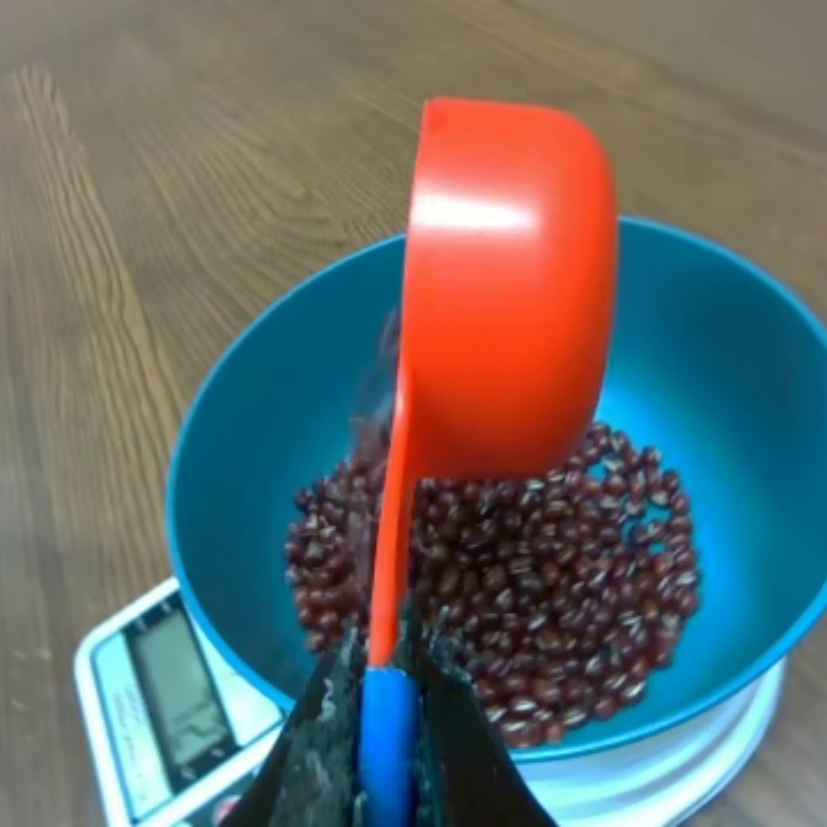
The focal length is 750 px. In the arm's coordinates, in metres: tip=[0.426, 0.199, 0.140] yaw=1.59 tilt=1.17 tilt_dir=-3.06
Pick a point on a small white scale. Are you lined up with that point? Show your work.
Small white scale: at (182, 724)
Going straight down, the gripper lands at: (408, 684)
Error right in the picture ≈ -0.093 m
Error up in the picture ≈ 0.046 m (measured in the arm's xy plane; from this camera angle, the point appears below the landing spot)
Picture right, in the arm's axes = (cos(yaw), sin(yaw)) = (cos(1.59), sin(1.59)) = (-0.019, 1.000)
Picture up, in the arm's axes = (-sin(yaw), cos(yaw)) = (-1.000, -0.019)
Move = error right × picture right + error up × picture up = -0.093 × (-0.019, 1.000) + 0.046 × (-1.000, -0.019) = (-0.044, -0.094) m
New position = tip + move = (0.426, 0.199) + (-0.044, -0.094) = (0.382, 0.105) m
Length of the move = √((-0.044)² + (-0.094)²) = 0.104 m
Lined up (within 0.02 m)? 0.104 ≥ 0.02, so no
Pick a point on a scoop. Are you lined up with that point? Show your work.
Scoop: at (511, 233)
Going straight down, the gripper lands at: (408, 684)
Error right in the picture ≈ 0.018 m
Error up in the picture ≈ 0.046 m
Picture right, in the arm's axes = (cos(yaw), sin(yaw)) = (cos(1.59), sin(1.59)) = (-0.019, 1.000)
Picture up, in the arm's axes = (-sin(yaw), cos(yaw)) = (-1.000, -0.019)
Move = error right × picture right + error up × picture up = 0.018 × (-0.019, 1.000) + 0.046 × (-1.000, -0.019) = (-0.046, 0.017) m
New position = tip + move = (0.426, 0.199) + (-0.046, 0.017) = (0.380, 0.216) m
Length of the move = √((-0.046)² + 0.017²) = 0.049 m
Lined up (within 0.02 m)? 0.049 ≥ 0.02, so no
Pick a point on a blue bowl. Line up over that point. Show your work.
Blue bowl: at (729, 382)
Going straight down, the gripper lands at: (408, 684)
Error right in the picture ≈ 0.081 m
Error up in the picture ≈ 0.114 m
Picture right, in the arm's axes = (cos(yaw), sin(yaw)) = (cos(1.59), sin(1.59)) = (-0.019, 1.000)
Picture up, in the arm's axes = (-sin(yaw), cos(yaw)) = (-1.000, -0.019)
Move = error right × picture right + error up × picture up = 0.081 × (-0.019, 1.000) + 0.114 × (-1.000, -0.019) = (-0.116, 0.079) m
New position = tip + move = (0.426, 0.199) + (-0.116, 0.079) = (0.310, 0.278) m
Length of the move = √((-0.116)² + 0.079²) = 0.140 m
Lined up already (within 0.02 m)? 0.140 ≥ 0.02, so no
